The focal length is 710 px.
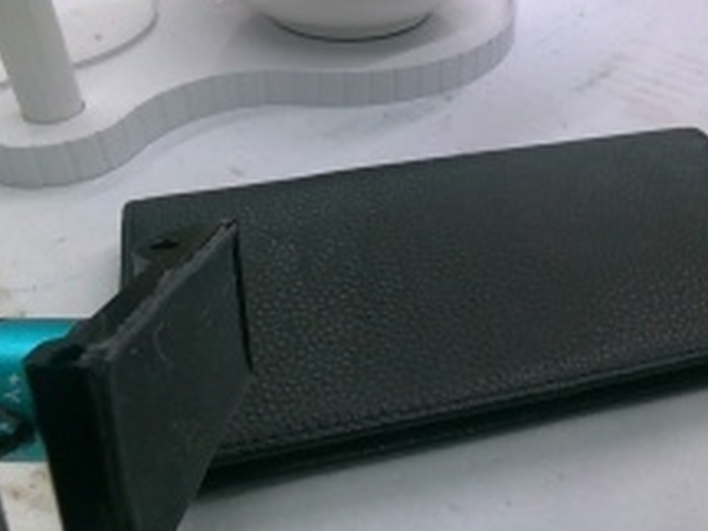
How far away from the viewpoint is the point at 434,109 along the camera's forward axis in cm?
28.6

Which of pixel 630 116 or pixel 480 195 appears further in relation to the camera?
pixel 630 116

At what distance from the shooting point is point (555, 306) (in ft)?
0.582

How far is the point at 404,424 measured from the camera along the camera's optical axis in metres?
0.157

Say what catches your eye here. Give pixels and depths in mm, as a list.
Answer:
- black leather wallet (460, 254): 193 mm

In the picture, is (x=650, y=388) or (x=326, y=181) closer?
(x=650, y=388)

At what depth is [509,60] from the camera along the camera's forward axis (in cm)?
32.0

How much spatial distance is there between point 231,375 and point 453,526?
3.07 inches

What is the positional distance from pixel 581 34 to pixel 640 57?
3.4cm

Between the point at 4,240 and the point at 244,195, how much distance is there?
76 mm

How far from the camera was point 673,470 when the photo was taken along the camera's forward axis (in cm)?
16.0

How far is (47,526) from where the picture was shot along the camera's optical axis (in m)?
0.155

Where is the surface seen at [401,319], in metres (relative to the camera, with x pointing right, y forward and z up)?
(0.012, 0.177, -0.013)

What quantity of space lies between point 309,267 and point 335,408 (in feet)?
0.151

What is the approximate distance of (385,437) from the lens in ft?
0.533

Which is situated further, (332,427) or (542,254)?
(542,254)

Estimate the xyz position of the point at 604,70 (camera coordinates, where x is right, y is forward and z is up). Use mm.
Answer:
(115, 311, 89)

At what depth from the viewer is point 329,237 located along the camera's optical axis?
0.658 feet
